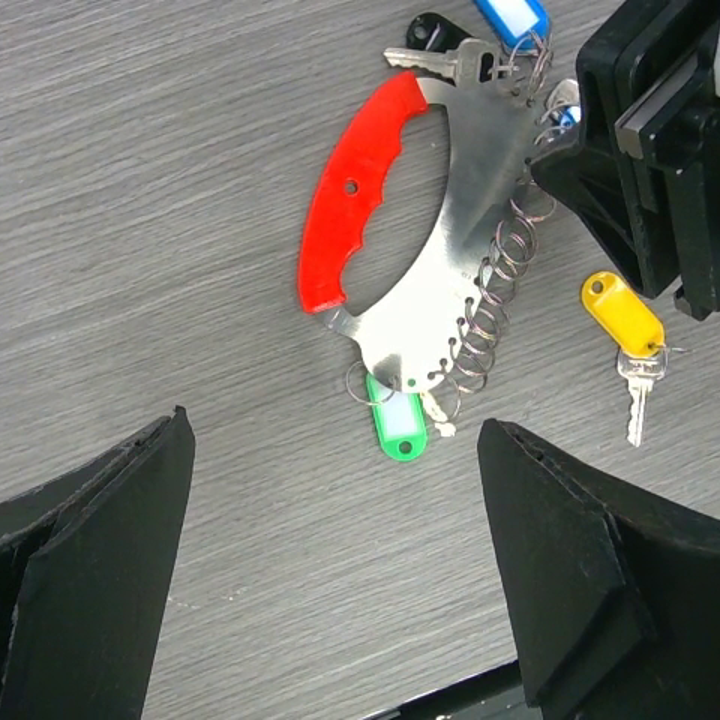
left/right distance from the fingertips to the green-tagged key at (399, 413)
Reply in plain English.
Roughly 0.026m to the right.

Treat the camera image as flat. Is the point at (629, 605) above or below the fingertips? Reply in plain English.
In the camera image, the point at (629, 605) is below the fingertips.

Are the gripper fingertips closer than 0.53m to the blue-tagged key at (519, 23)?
Yes.

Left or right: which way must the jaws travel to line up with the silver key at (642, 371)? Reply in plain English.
Right, as far as I can tell.

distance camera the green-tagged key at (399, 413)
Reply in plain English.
Roughly 0.272m from the viewpoint.

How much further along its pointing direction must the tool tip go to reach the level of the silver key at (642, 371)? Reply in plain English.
About 0.096m, forward only.

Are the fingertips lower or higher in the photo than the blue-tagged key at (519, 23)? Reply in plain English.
The fingertips are lower in the photo.

